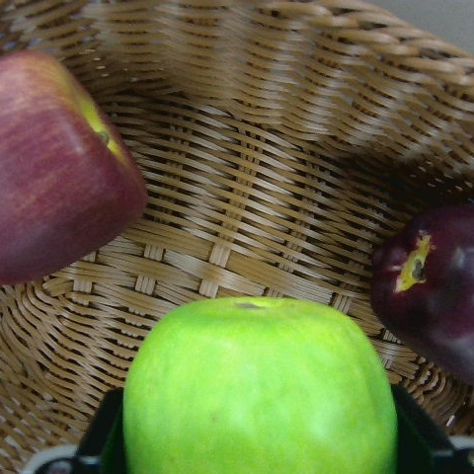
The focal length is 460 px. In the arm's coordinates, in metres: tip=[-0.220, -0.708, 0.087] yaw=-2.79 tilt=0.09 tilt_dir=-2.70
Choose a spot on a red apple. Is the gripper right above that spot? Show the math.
Red apple: at (22, 180)
Going straight down, the gripper lands at: (230, 337)
Error right in the picture ~ -0.069 m
Error up in the picture ~ 0.078 m
Picture right, in the arm's axes = (cos(yaw), sin(yaw)) = (cos(-2.79), sin(-2.79)) = (-0.939, -0.344)
Picture up, in the arm's axes = (-sin(yaw), cos(yaw)) = (0.344, -0.939)
Move = error right * picture right + error up * picture up = -0.069 * (-0.939, -0.344) + 0.078 * (0.344, -0.939) = (0.092, -0.050) m
Goal = tip + move = (-0.220, -0.708) + (0.092, -0.050) = (-0.128, -0.758) m
Length of the move = sqrt(0.092**2 + (-0.050)**2) = 0.105 m
Lined up (within 0.02 m)? 0.105 >= 0.02, so no
